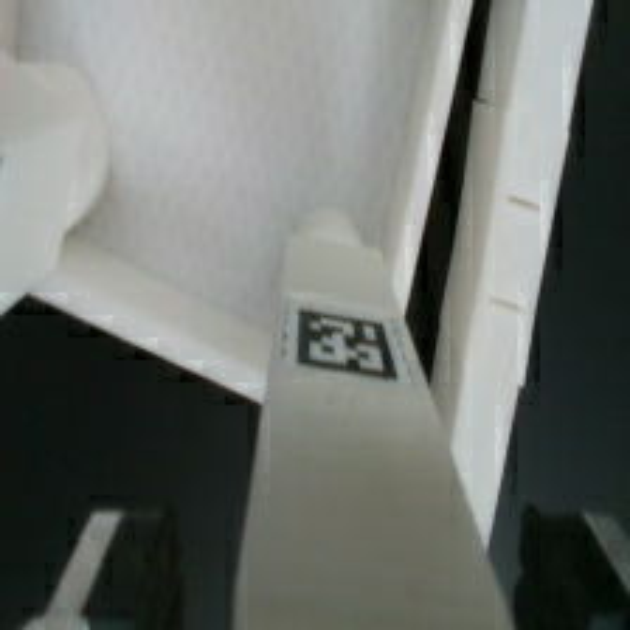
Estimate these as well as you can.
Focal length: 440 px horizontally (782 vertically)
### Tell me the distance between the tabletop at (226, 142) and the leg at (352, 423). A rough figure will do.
11 cm

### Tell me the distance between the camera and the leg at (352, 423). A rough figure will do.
8 cm

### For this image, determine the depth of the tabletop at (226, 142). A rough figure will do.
17 cm

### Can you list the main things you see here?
White tapered piece with a square marker, white rimmed panel, long white strip, gripper fingers, dark surface

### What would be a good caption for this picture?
A white tapered part with a square marker points toward a rimmed white panel on a dark surface.

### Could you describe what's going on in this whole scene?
A close-up view looks down on a white tapered piece with a black-and-white square marker, with parts of a gripper at the lower edges. Beyond it is a pale textured panel with a raised white rim, and a long white strip runs along the right. Everything sits over a dark surface.

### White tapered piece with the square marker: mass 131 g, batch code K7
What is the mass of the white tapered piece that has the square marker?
131 g

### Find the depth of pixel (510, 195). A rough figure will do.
15 cm

